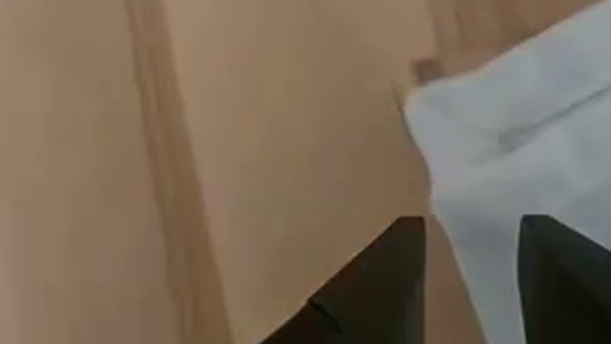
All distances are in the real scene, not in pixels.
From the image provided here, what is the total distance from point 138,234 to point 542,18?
0.276 feet

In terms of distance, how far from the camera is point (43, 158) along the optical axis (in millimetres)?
142

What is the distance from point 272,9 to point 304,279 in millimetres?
49

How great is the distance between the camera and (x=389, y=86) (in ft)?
0.40

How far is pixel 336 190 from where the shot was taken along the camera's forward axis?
124 millimetres

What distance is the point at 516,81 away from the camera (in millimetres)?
113

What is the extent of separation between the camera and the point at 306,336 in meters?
0.07

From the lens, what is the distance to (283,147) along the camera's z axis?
127 mm

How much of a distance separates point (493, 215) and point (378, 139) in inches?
0.95

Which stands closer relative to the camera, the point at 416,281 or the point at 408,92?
the point at 416,281

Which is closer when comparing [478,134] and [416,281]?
[416,281]

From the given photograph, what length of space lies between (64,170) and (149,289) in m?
0.03

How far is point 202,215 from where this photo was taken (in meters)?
0.13

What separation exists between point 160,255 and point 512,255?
0.07 metres

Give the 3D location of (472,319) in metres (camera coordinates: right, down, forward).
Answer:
(0.029, 0.025, 0.116)

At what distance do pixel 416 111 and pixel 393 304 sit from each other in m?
0.05

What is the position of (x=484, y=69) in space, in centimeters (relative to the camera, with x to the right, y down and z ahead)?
(3.1, -1.8, 11.5)

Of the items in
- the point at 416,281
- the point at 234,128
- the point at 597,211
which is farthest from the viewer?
the point at 234,128

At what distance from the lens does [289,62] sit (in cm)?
12.6

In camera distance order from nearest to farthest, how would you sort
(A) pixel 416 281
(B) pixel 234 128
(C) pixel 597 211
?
(A) pixel 416 281, (C) pixel 597 211, (B) pixel 234 128

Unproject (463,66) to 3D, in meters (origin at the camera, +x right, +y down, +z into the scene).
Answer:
(0.028, -0.018, 0.116)

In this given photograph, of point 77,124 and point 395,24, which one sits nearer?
point 395,24

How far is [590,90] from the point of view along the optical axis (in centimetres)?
10.9
